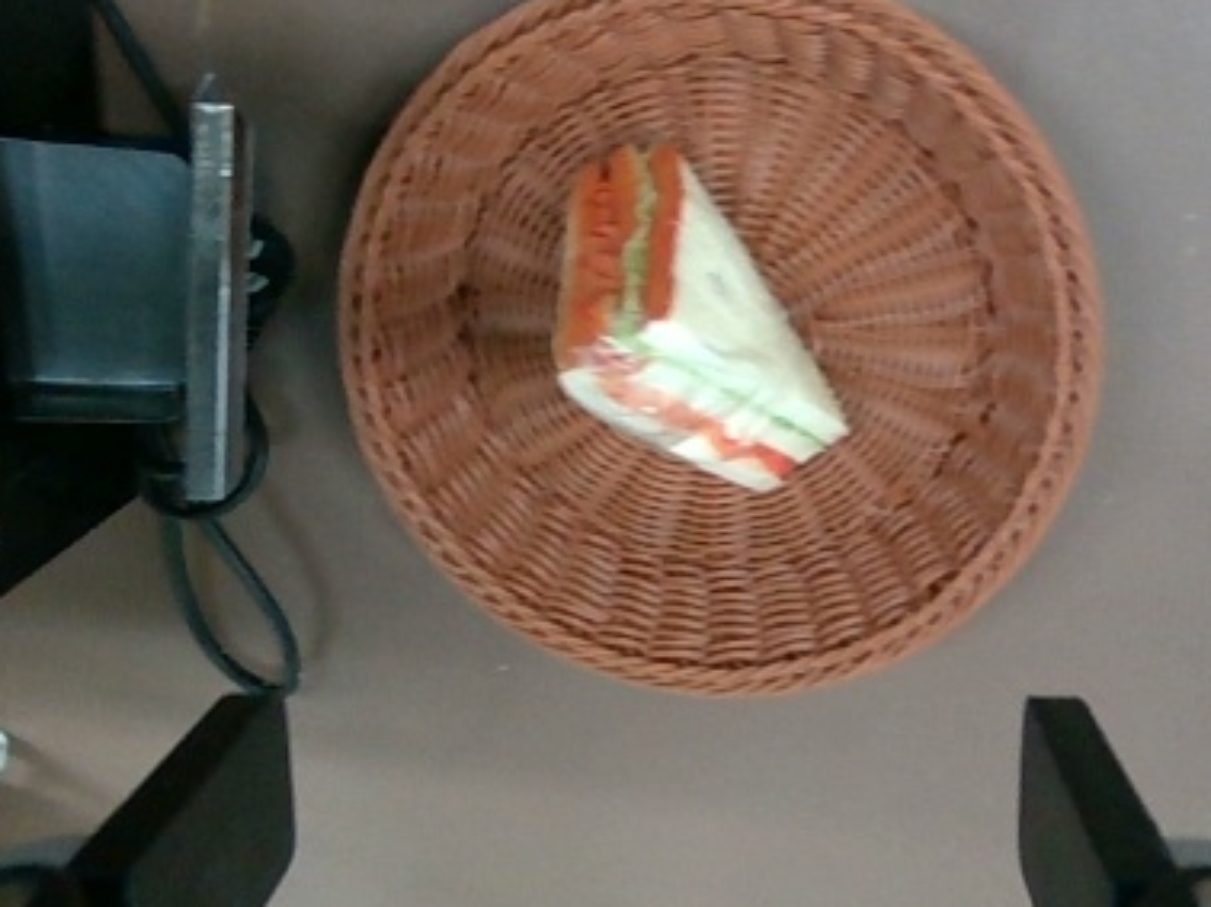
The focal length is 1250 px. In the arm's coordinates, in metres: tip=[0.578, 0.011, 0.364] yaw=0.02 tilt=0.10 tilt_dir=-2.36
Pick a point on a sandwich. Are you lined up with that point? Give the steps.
Sandwich: at (690, 334)
Going straight down, the gripper lands at: (786, 242)
Offset right in the image ≈ -0.025 m
Offset up in the image ≈ -0.010 m
Image right, in the arm's axes = (cos(yaw), sin(yaw)) = (cos(0.02), sin(0.02)) = (1.000, 0.020)
Image up, in the arm's axes = (-sin(yaw), cos(yaw)) = (-0.020, 1.000)
Move = offset right × image right + offset up × image up = -0.025 × (1.000, 0.020) + (-0.010) × (-0.020, 1.000) = (-0.025, -0.011) m
New position = tip + move = (0.578, 0.011) + (-0.025, -0.011) = (0.553, 0.000) m
Distance to move = √((-0.025)² + (-0.011)²) = 0.027 m
Lined up (within 0.02 m)? 0.027 ≥ 0.02, so no
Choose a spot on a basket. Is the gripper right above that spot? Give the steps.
Basket: at (1010, 488)
Going straight down, the gripper lands at: (786, 242)
Offset right in the image ≈ 0.089 m
Offset up in the image ≈ -0.094 m
Image right, in the arm's axes = (cos(yaw), sin(yaw)) = (cos(0.02), sin(0.02)) = (1.000, 0.020)
Image up, in the arm's axes = (-sin(yaw), cos(yaw)) = (-0.020, 1.000)
Move = offset right × image right + offset up × image up = 0.089 × (1.000, 0.020) + (-0.094) × (-0.020, 1.000) = (0.091, -0.092) m
New position = tip + move = (0.578, 0.011) + (0.091, -0.092) = (0.669, -0.081) m
Distance to move = √(0.091² + (-0.092)²) = 0.129 m
Lined up (within 0.02 m)? 0.129 ≥ 0.02, so no
